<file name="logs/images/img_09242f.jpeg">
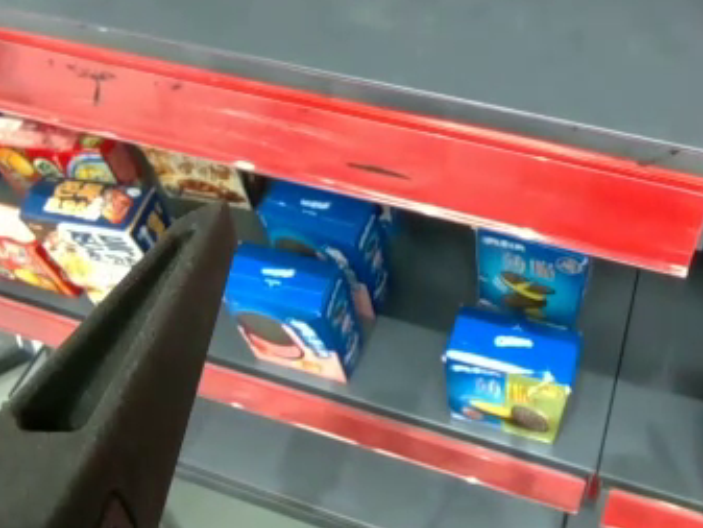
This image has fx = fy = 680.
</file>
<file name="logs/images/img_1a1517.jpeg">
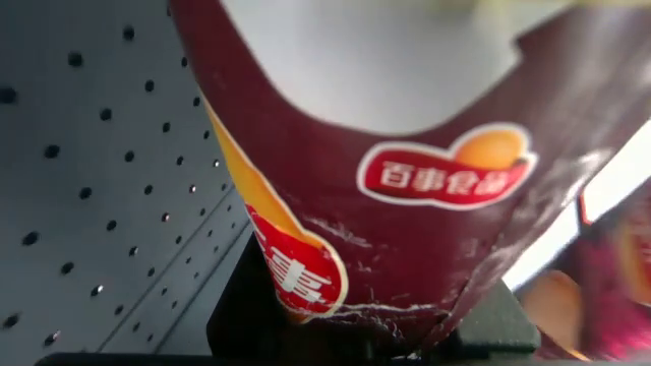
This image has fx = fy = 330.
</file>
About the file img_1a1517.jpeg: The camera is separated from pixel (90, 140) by 13.8 cm.
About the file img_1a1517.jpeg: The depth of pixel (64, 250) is 14.5 cm.
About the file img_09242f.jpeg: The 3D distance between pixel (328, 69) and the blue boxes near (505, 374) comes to 30.1 cm.
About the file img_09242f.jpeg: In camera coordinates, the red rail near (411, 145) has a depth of 26.6 cm.
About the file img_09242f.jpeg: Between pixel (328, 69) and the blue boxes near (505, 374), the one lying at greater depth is the blue boxes near (505, 374).
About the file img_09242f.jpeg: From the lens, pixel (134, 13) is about 31.6 cm away.
